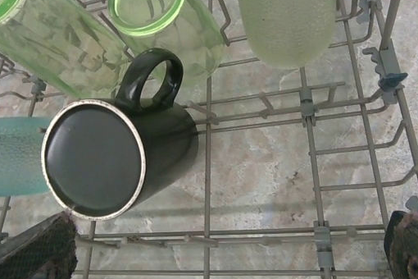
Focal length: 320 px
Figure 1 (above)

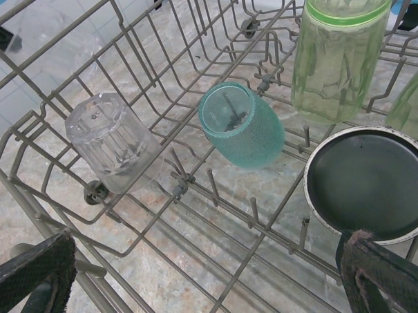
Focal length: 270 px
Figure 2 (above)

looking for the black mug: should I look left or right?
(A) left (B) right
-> (B)
